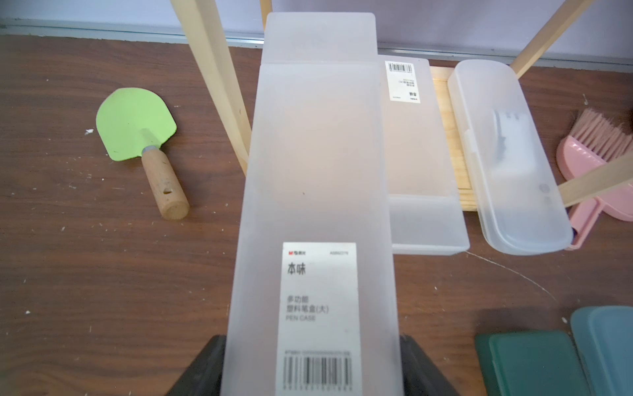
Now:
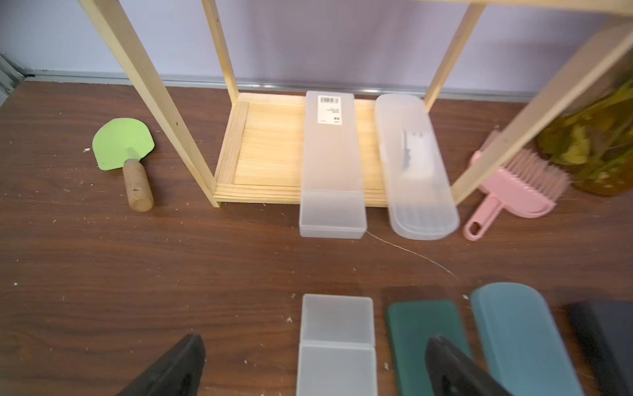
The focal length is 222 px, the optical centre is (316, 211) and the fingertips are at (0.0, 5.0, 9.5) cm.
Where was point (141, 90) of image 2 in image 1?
[206, 64]
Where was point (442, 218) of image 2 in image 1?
[552, 229]
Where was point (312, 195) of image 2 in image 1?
[398, 202]
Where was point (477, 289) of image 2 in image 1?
[580, 311]
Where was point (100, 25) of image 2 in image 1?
out of view
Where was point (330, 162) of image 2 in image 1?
[413, 156]
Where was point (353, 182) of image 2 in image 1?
[446, 184]
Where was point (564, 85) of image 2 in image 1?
out of view
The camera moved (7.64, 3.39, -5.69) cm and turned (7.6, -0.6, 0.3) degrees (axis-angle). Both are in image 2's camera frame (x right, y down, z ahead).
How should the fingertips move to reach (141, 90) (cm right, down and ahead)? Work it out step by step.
Match in image 1: (206, 64)
Lens distortion: small
Without the rotation = (206, 64) rotated by (-7.6, 0.6, -0.3) degrees = (216, 104)
Disparity in x = 216 - 141 = 75 px
Pixels from centre = 216 - 316 = -100 px
Depth = (focal length × move right - pixels from centre × move ahead) / disparity = (222 × 7.64 - (-100) × (-5.69)) / 75 = (1696.08 - 569) / 75 = 1127.08 / 75 = 15.0 cm
Right of the camera ≈ -11.8 cm
Down from the camera ≈ -7.6 cm
Offset = (right, down, depth) - fingertips = (-11.8, -7.6, 15.0) - (0.0, 5.0, 9.5) = (-11.8, -12.6, 5.5) cm
Between the fingers? no
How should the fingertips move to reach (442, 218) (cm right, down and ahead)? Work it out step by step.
Match in image 1: (552, 229)
Lens distortion: small
Without the rotation = (552, 229) rotated by (-7.6, 0.6, -0.3) degrees = (562, 258)
Disparity in x = 562 - 442 = 120 px
Pixels from centre = 562 - 316 = 246 px
Depth = (focal length × move right - pixels from centre × move ahead) / disparity = (222 × 7.64 - 246 × (-5.69)) / 120 = (1696.08 - (-1399.74)) / 120 = 3095.82 / 120 = 25.8 cm
Right of the camera = (x - centre x) × depth / focal length = (442 - 316) × 25.8 / 222 = 14.6 cm
Down from the camera = (y - centre y) × depth / focal length = (218 - 211) × 25.8 / 222 = 0.8 cm
Offset = (right, down, depth) - fingertips = (14.6, 0.8, 25.8) - (0.0, 5.0, 9.5) = (14.6, -4.2, 16.3) cm
Between the fingers? no
